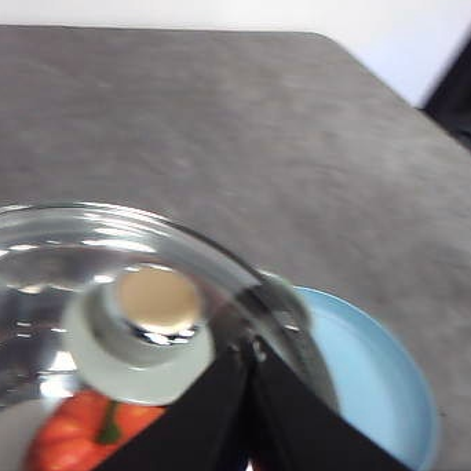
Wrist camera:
By how much should the gripper move forward to bring its tips level with the lid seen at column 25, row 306? Tell me briefly.
Looks like 215 millimeters.
Which way must you shift to be aligned with the lid: left or right? Tell me briefly.
The lid? left.
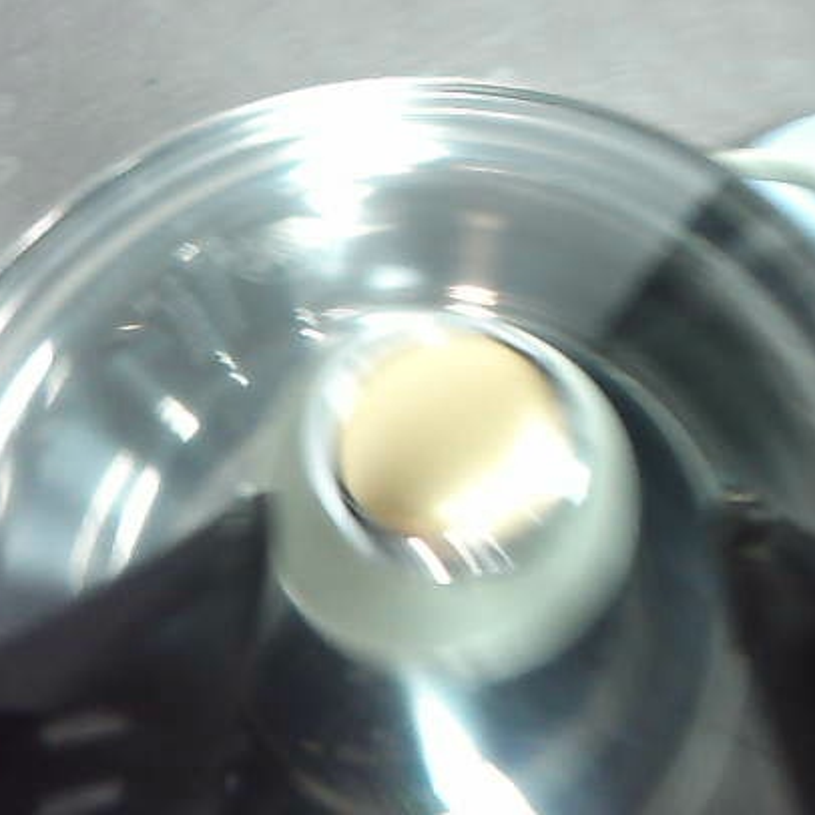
By how much should the gripper move forward to bring its tips level with the lid seen at column 492, row 332? Tell me briefly.
Looks like 37 millimeters.
